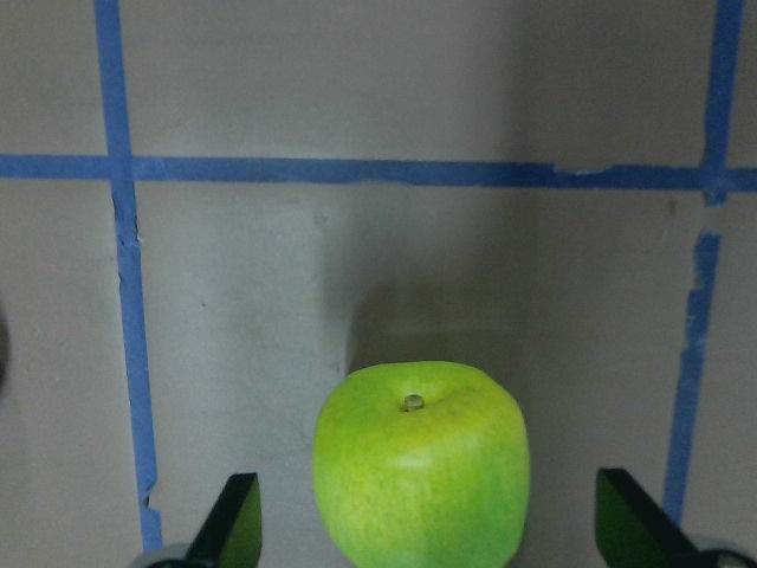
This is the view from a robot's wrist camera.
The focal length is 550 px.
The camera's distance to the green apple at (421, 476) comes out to 17.6 cm.
